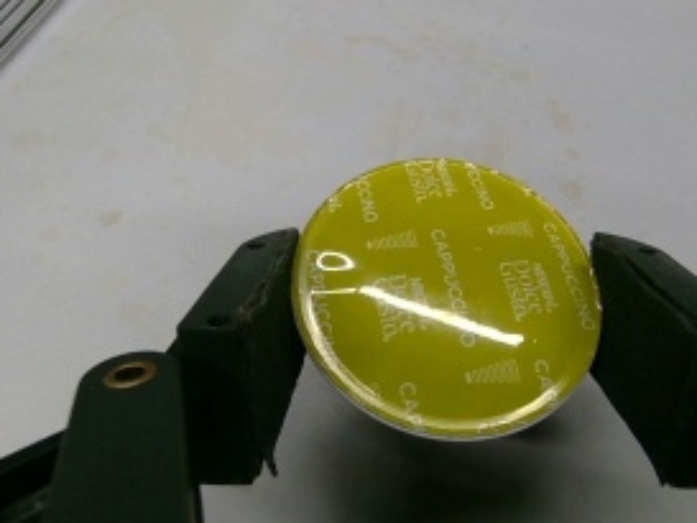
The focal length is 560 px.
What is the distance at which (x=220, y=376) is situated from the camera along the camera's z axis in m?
0.071

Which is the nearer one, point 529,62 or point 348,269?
point 348,269

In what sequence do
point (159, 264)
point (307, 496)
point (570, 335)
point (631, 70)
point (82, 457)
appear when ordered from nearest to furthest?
point (82, 457) < point (570, 335) < point (307, 496) < point (159, 264) < point (631, 70)

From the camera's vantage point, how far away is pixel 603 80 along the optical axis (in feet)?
0.558

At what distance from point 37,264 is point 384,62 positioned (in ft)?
0.385

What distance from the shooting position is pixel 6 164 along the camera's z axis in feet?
0.553

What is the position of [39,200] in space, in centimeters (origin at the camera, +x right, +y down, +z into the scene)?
(-8.4, -1.7, 16.0)

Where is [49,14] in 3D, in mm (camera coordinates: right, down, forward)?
(-107, -89, 208)

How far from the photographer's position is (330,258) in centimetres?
8.7

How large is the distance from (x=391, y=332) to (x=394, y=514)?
0.048 m

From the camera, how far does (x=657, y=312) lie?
0.237 ft

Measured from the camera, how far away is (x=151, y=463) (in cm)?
5.5

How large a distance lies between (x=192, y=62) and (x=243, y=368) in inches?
5.78

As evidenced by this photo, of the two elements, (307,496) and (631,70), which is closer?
(307,496)

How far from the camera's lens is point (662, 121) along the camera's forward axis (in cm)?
15.9

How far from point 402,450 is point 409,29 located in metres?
0.142

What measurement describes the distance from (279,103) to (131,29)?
68 millimetres

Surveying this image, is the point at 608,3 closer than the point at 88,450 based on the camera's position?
No

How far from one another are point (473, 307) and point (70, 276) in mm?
109

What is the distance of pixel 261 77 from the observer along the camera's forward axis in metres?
0.182

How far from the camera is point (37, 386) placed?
0.131 metres

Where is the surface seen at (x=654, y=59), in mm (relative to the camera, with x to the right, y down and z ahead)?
(101, -67, 173)

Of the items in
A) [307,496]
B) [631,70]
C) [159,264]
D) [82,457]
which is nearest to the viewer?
[82,457]
